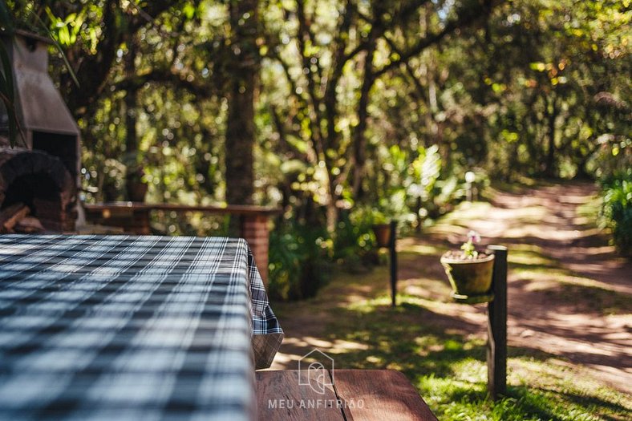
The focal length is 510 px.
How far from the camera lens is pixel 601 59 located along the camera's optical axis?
27.4 feet

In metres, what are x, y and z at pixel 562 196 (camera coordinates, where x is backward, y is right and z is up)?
(-17.67, 8.60, 0.50)

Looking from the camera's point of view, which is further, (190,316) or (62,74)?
(62,74)

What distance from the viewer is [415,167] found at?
528 inches

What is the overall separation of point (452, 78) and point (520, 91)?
7.95ft

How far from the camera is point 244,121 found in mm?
7859

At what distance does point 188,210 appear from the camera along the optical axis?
20.2ft

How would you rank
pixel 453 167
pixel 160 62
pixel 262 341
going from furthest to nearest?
1. pixel 453 167
2. pixel 160 62
3. pixel 262 341

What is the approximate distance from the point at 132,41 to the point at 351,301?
197 inches

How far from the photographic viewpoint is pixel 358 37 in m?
11.0

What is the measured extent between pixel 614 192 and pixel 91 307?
9484 millimetres

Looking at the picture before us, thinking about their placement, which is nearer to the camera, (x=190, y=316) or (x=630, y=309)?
(x=190, y=316)

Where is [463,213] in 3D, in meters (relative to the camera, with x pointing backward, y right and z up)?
(-14.56, 4.25, -0.09)

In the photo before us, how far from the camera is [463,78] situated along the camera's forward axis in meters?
18.0

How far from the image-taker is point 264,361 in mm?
2150

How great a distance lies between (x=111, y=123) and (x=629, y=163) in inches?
355

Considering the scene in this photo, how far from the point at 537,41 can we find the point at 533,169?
48.4 ft

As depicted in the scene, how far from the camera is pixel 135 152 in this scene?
851 centimetres

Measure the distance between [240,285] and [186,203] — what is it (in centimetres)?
1199

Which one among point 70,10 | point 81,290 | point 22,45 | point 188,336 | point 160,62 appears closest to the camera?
point 188,336

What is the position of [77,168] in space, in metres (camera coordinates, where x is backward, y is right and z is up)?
(-4.98, -2.34, 0.41)

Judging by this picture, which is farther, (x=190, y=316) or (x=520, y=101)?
(x=520, y=101)

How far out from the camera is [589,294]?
6379 mm
